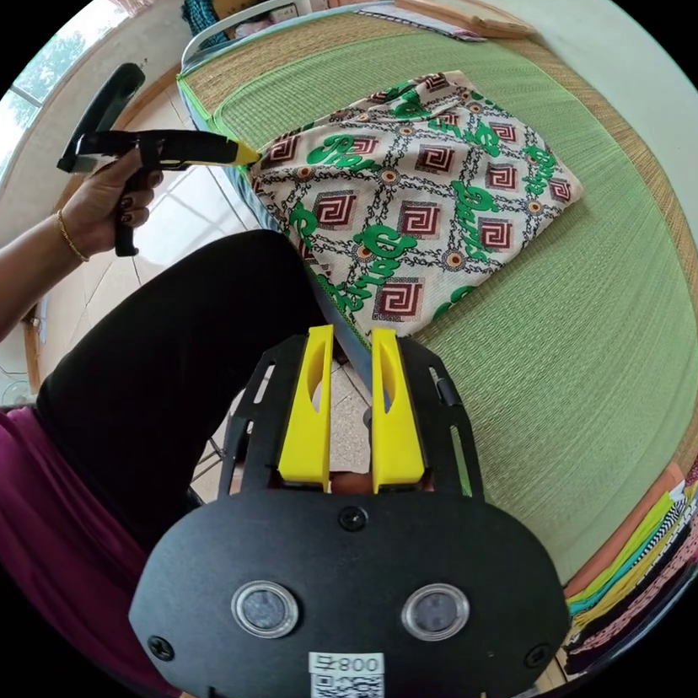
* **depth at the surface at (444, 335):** 26.7 centimeters
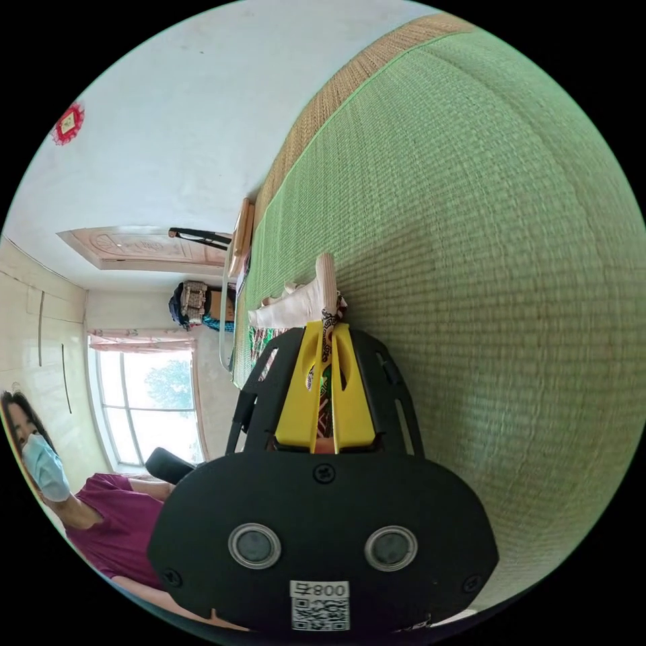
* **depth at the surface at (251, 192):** 80.4 centimeters
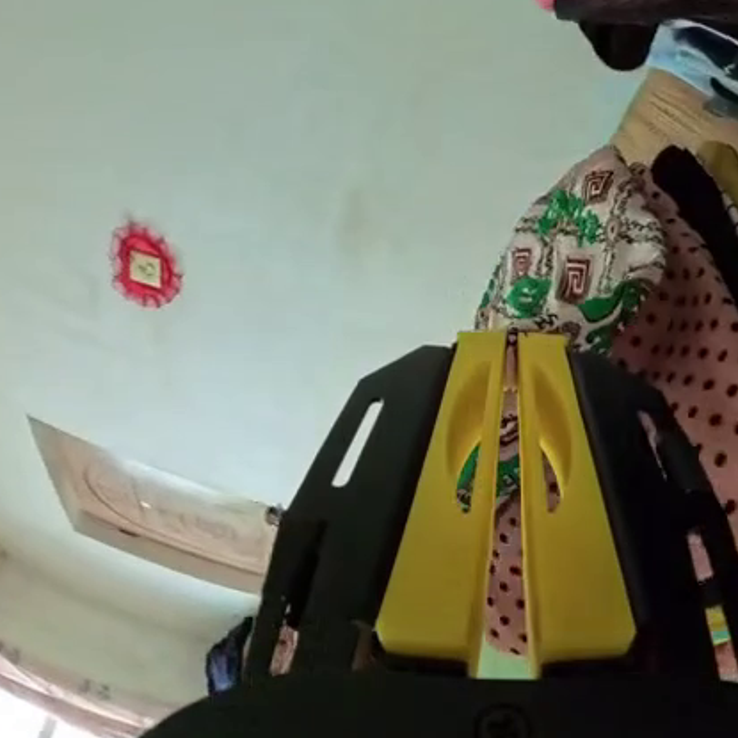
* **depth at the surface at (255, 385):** 180.9 centimeters
